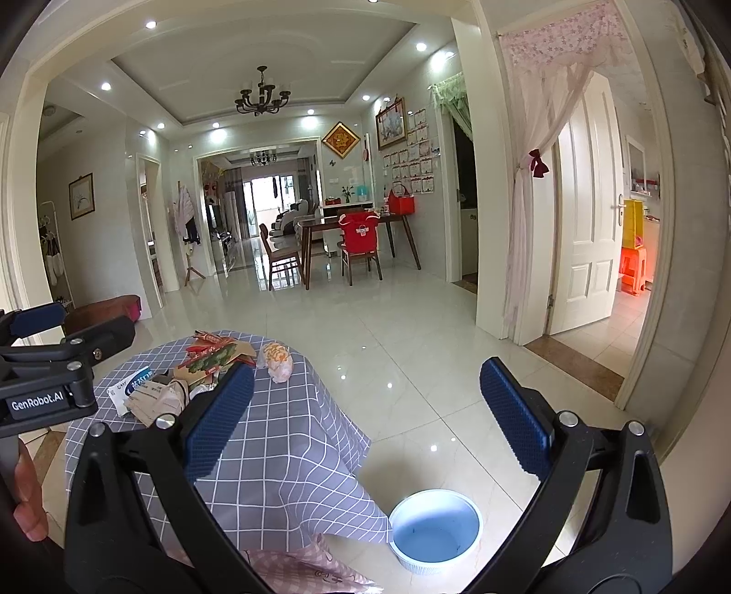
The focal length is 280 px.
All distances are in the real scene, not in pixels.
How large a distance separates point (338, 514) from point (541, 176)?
1633 mm

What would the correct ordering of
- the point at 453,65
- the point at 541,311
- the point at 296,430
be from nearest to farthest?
1. the point at 296,430
2. the point at 541,311
3. the point at 453,65

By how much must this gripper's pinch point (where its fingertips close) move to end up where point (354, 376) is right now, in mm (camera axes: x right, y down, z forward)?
(-77, 508, 1453)

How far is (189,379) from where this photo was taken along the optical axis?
40.1 centimetres

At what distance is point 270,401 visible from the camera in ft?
1.357

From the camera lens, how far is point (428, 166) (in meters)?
2.860

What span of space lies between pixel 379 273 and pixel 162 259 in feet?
10.759

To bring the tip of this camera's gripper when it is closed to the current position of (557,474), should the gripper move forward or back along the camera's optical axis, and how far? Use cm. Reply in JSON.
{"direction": "back", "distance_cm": 8.2}

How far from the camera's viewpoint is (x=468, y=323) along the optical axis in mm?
2055

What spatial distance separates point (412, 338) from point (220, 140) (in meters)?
4.278

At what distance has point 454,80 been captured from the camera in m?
1.990

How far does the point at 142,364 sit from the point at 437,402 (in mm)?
1253

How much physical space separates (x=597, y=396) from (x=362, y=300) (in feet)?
7.085

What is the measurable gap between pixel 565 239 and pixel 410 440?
1491mm

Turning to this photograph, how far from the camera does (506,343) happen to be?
5.588 ft

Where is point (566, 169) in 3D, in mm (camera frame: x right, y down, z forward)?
(1225, -698, 1318)

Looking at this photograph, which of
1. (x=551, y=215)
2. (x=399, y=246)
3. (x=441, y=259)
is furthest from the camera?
(x=399, y=246)

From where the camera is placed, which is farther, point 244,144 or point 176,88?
point 244,144

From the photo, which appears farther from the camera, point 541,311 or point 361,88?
point 361,88

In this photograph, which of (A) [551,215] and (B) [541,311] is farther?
(B) [541,311]

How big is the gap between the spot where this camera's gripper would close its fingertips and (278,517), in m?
0.282

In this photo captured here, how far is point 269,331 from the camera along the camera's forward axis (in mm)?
2224

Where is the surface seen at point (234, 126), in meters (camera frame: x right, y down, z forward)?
(-2.204, -2.573, 3.754)

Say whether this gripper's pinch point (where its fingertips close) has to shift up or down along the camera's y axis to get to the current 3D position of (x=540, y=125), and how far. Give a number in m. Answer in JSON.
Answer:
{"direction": "up", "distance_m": 0.869}

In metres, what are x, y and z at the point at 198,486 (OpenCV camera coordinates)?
(-0.203, 0.244, 0.224)

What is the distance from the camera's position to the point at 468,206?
2819 millimetres

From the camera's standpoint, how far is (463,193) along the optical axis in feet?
8.986
